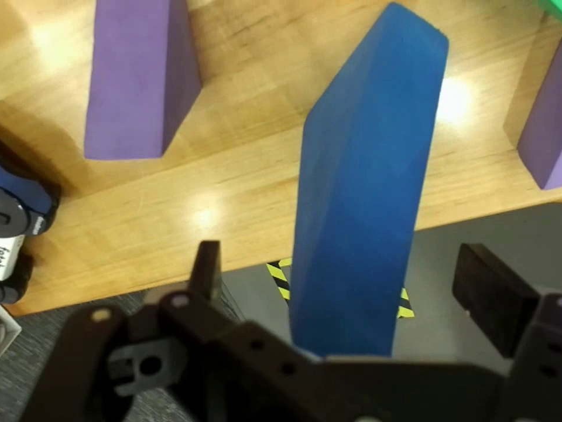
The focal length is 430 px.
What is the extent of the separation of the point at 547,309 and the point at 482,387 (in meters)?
0.041

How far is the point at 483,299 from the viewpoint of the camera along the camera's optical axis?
0.144 metres

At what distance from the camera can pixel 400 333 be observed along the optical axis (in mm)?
1909

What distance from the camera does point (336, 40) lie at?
0.729ft

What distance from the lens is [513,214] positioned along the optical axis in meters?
1.453

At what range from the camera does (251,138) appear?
26.0 centimetres

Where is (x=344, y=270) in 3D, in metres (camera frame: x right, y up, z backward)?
(0.020, -0.019, -0.139)

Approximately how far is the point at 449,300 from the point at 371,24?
67.64 inches

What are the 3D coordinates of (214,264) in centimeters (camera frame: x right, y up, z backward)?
(-2.1, -1.7, -13.5)

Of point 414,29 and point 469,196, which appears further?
point 469,196

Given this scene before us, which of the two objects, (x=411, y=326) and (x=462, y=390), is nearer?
(x=462, y=390)

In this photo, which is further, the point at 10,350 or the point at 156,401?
the point at 156,401

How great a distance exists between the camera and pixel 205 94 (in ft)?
0.805

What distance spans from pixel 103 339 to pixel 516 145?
23.6cm

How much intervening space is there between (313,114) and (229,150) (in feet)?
0.198

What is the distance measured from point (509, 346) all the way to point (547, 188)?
0.115 m

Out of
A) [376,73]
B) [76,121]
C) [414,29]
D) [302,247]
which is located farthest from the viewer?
[76,121]

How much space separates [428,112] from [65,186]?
24.2cm

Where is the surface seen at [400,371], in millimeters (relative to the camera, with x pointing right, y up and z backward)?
(25, -34, -92)

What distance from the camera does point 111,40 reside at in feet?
0.623

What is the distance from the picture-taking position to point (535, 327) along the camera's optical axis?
0.326 feet

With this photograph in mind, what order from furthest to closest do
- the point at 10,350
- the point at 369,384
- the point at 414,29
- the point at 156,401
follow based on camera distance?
1. the point at 156,401
2. the point at 10,350
3. the point at 414,29
4. the point at 369,384

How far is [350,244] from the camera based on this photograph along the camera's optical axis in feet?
0.470
